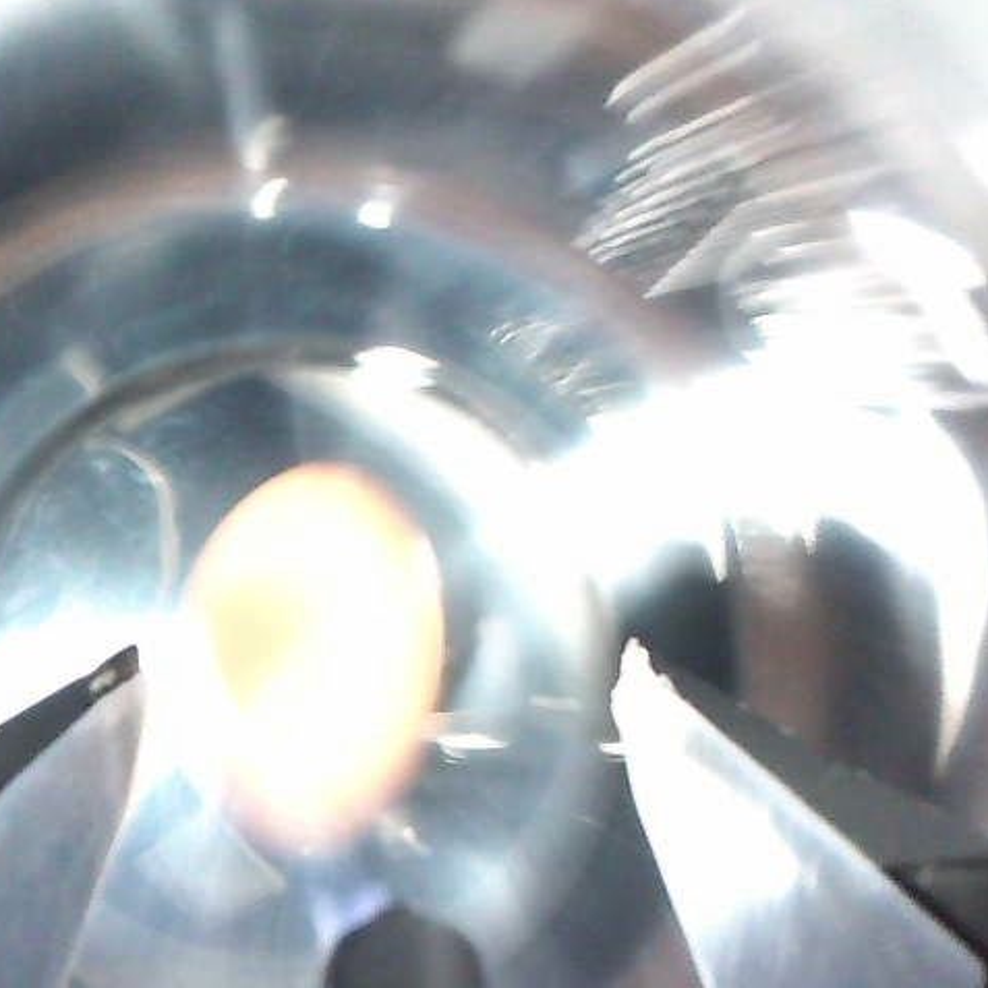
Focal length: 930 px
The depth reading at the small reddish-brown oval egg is 20.0 centimeters.
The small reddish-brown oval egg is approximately 5.6 centimeters in width.
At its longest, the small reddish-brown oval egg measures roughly 7.9 centimeters.
